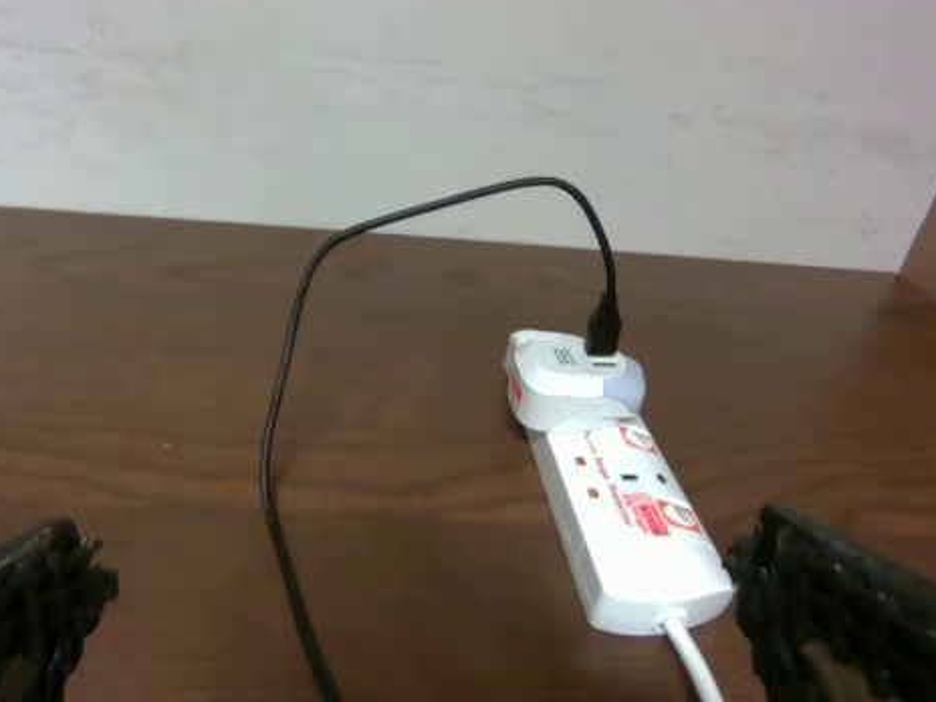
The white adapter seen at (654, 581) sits 272 millimetres from the camera.
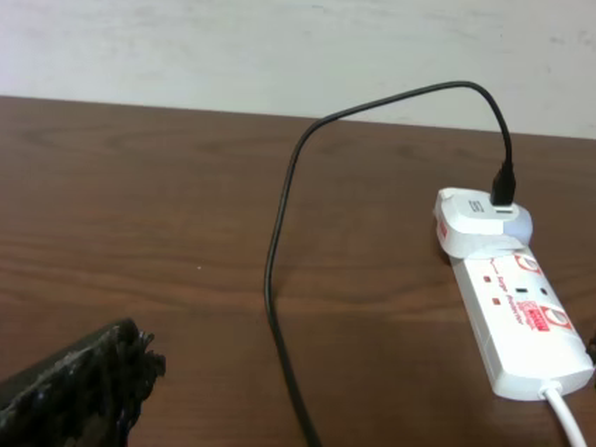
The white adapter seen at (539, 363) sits 272 millimetres from the camera.
